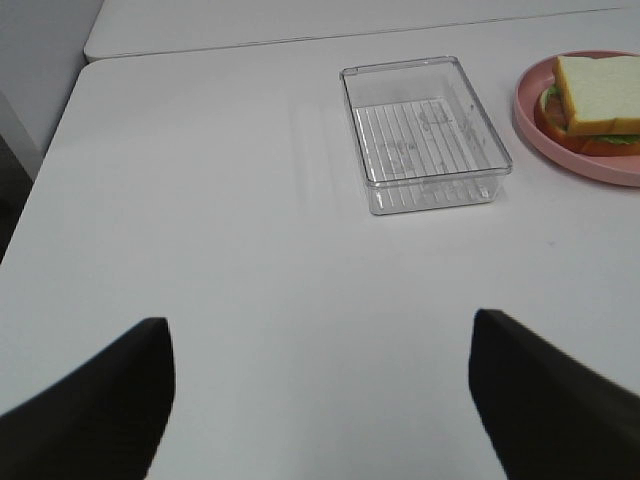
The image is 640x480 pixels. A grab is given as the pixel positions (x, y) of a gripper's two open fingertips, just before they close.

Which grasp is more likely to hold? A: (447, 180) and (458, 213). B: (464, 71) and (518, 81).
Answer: A

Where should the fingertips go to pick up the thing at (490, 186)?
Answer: [[441, 117], [500, 131]]

